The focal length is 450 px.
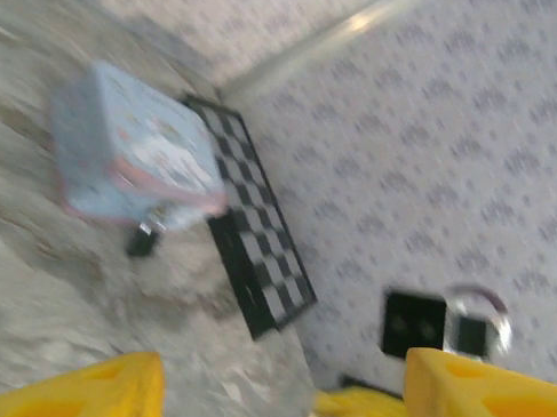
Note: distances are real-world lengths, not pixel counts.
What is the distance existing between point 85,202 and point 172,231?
0.15m

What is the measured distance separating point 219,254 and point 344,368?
13.29 inches

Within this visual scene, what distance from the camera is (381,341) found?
0.875ft

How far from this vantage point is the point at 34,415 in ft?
0.23

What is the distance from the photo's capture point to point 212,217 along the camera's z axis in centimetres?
61.5

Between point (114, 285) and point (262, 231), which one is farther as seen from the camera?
point (262, 231)

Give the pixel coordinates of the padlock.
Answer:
[141, 241]

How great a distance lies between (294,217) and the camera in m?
0.84

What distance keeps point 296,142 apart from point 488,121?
33.6 cm

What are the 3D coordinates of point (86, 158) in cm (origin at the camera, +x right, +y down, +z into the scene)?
(-16.8, -4.4, 38.9)

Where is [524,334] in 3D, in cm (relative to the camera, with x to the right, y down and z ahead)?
(37.2, 19.0, 67.7)

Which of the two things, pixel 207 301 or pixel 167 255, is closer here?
pixel 167 255

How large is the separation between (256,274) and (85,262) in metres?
0.25

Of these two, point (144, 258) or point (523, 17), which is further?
point (523, 17)

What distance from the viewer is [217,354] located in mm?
515

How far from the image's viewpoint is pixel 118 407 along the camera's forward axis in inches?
2.70

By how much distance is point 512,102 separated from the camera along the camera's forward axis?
2.350 feet

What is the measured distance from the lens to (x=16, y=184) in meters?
0.37
